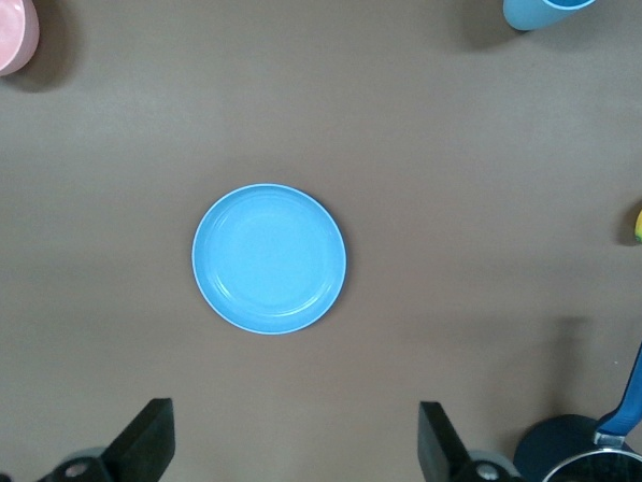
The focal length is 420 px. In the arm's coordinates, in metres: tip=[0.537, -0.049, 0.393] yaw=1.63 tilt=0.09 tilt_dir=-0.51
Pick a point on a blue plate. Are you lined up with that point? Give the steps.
Blue plate: pixel (269, 259)
Where the gripper would land: (330, 248)
Gap right in the image ≈ -0.082 m
Gap up in the image ≈ -0.015 m
Image right, in the arm's axes = (cos(yaw), sin(yaw)) = (cos(1.63), sin(1.63)) = (-0.059, 0.998)
Image up, in the arm's axes = (-sin(yaw), cos(yaw)) = (-0.998, -0.059)
Move = gap right * image right + gap up * image up = -0.082 * (-0.059, 0.998) + (-0.015) * (-0.998, -0.059) = (0.020, -0.081) m
Target = tip + move = (0.537, -0.049) + (0.020, -0.081) = (0.557, -0.130) m
Distance to move = sqrt(0.020^2 + (-0.081)^2) = 0.083 m
Lined up (within 0.02 m)? 0.083 >= 0.02, so no
